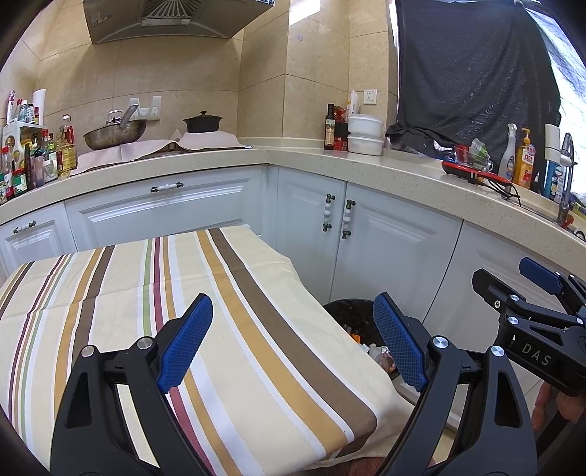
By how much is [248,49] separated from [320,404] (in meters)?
1.55

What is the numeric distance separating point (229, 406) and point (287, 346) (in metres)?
0.10

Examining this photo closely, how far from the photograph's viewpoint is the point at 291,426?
0.15 metres

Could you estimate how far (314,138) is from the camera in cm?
105.9

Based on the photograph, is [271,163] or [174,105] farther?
[174,105]

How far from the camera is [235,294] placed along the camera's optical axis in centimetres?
32.4

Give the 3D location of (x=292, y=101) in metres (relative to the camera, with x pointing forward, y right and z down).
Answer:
(0.900, -0.008, -0.617)

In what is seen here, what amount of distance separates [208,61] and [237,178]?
2.847 feet

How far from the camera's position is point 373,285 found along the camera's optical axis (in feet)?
2.04

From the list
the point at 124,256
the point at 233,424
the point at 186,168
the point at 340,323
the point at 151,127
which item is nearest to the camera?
the point at 233,424

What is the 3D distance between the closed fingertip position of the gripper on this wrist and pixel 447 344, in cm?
8.9

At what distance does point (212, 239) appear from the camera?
1.622ft

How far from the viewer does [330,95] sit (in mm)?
1018

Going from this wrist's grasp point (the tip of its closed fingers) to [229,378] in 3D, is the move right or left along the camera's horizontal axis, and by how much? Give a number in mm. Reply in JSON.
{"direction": "left", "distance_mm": 67}

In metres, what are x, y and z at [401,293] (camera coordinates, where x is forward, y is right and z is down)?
(0.547, 0.289, 0.151)

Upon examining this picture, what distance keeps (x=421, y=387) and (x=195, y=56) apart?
1.51m

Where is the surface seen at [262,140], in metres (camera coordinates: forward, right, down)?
(1.066, -0.161, -0.489)

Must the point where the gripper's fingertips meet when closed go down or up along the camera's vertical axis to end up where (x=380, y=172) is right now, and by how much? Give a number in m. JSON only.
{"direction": "up", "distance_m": 0.187}

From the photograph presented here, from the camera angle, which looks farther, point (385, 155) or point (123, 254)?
point (385, 155)

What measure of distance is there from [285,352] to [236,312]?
0.09 meters

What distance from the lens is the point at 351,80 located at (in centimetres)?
103.1

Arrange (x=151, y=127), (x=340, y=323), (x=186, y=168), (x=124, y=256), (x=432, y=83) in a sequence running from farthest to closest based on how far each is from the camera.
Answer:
(x=151, y=127), (x=432, y=83), (x=186, y=168), (x=340, y=323), (x=124, y=256)

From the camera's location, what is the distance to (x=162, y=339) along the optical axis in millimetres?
72

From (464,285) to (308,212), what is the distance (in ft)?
1.76

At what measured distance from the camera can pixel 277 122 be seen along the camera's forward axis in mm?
947

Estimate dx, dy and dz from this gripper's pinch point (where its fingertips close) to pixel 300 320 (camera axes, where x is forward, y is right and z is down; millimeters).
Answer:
(154, 8, 76)

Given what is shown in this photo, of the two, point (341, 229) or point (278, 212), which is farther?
point (278, 212)
